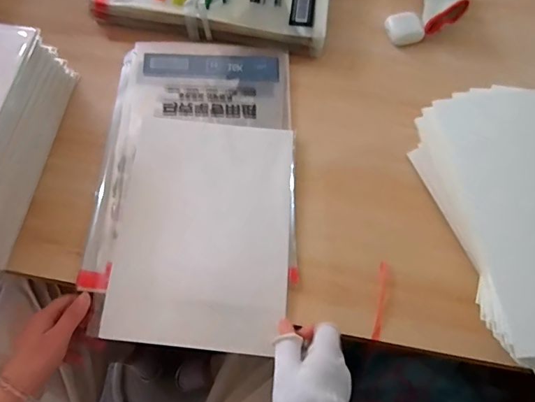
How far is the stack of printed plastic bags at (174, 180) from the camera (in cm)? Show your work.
Edge pixels: (190, 43), (192, 349)
Real size ≈ 37.8 cm
Size in the image = √((192 − 190)² + (349 − 43)²) = 306 px
Focal length ≈ 420 px
Depth = focal length × real size ÷ size in the image = 420 × 37.8 ÷ 306 = 51.9 cm
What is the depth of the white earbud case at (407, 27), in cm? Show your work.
Edge pixels: (384, 28), (424, 29)
Real size ≈ 5.7 cm
Size in the image = √((424 − 384)² + (29 − 28)²) = 40 px
Depth = focal length × real size ÷ size in the image = 420 × 5.7 ÷ 40 = 59.9 cm
